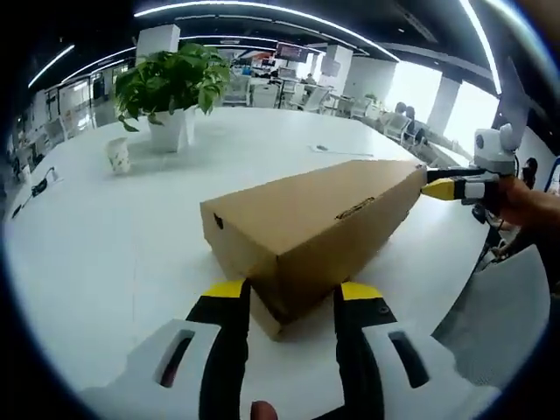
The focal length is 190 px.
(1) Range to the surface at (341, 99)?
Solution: 349.7 centimetres
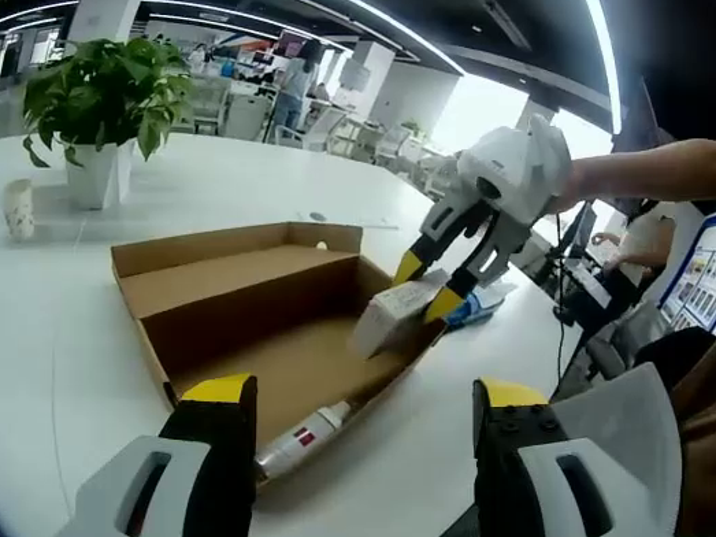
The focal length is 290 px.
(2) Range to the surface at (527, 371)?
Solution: 46.3 centimetres
